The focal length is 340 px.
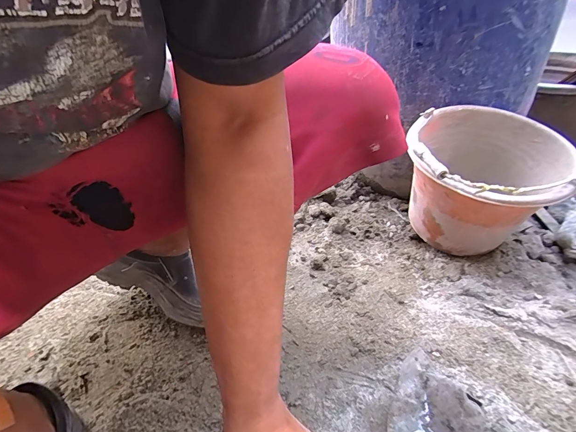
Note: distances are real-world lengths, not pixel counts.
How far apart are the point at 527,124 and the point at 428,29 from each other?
26.0cm

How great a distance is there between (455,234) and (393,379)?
27.6cm

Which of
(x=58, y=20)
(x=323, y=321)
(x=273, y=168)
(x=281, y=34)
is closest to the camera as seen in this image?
(x=58, y=20)

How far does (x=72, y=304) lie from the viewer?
2.062 ft

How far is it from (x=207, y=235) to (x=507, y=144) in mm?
655

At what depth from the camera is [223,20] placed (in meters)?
0.187

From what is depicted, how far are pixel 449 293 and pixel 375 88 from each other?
39.5 centimetres

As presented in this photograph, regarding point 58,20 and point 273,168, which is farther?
point 273,168

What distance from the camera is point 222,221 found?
25.4 cm

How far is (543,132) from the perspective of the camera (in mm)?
586

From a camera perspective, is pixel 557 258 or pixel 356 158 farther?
pixel 557 258

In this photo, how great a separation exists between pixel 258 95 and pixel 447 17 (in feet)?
1.879

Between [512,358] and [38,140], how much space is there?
1.812ft

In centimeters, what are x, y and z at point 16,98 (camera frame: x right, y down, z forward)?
(-12.1, -5.2, 15.3)

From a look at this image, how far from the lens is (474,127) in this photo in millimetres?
674

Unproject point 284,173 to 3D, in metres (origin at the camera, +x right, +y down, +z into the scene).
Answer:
(-0.002, -0.033, 0.265)

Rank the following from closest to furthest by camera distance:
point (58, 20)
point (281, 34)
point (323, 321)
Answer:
point (58, 20) < point (281, 34) < point (323, 321)

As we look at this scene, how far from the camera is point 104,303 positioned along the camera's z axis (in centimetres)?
62.0

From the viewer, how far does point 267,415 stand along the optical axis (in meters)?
0.267

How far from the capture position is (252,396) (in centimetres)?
26.4

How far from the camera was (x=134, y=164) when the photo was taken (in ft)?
0.985

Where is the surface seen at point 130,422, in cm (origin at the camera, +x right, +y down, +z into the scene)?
(-19.7, 25.9, 43.0)

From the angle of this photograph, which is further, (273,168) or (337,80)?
(337,80)
